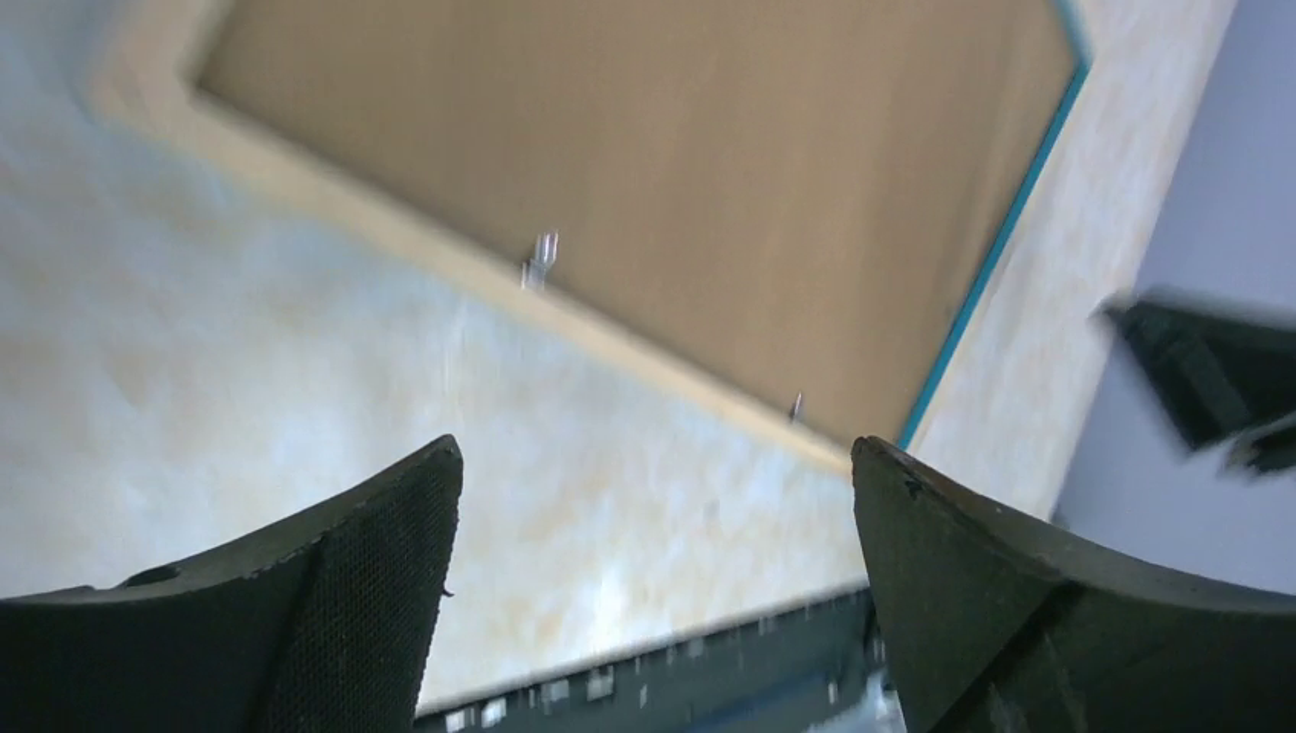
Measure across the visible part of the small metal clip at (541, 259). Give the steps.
Actual size ≈ 2.3 cm
Edge pixels: (527, 287), (555, 233)
Size in pixels = sqrt((555 - 527)^2 + (287 - 233)^2) = 61 px
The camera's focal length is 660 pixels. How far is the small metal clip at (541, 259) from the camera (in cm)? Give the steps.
Distance from the camera = focal length * actual size / size in pixels = 660 * 2.3 / 61 = 24.9 cm
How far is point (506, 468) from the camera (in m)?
0.264
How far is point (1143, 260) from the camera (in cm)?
68.9
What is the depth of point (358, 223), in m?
0.204
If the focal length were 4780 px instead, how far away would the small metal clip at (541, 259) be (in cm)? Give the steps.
Distance from the camera = focal length * actual size / size in pixels = 4780 * 2.3 / 61 = 180.2 cm
